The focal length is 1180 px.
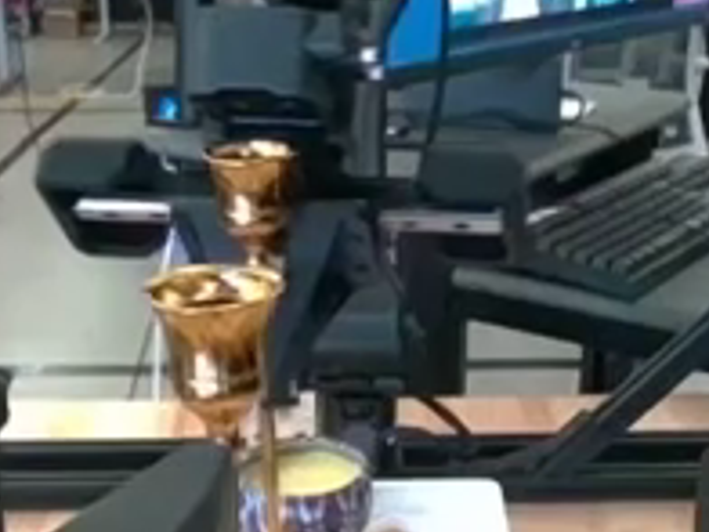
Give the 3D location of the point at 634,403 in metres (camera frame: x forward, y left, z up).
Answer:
(0.795, -0.191, -0.094)

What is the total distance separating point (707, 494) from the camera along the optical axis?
0.345ft

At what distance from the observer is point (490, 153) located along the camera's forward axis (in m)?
0.44

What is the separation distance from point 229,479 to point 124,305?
3048mm

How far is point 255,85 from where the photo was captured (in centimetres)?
39.7

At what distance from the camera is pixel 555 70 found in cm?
127.9

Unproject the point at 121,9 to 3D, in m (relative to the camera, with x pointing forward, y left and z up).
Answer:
(5.111, 1.009, 1.110)

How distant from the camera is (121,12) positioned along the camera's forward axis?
511.6 centimetres

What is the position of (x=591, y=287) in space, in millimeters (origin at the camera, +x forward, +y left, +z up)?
(978, -198, -19)

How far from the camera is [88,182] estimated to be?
0.45 metres

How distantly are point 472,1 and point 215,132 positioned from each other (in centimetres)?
72.3

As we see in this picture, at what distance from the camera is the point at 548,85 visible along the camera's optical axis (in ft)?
4.20

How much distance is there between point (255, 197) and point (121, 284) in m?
2.89

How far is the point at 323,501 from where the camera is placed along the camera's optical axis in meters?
0.52

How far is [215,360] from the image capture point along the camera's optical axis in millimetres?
340
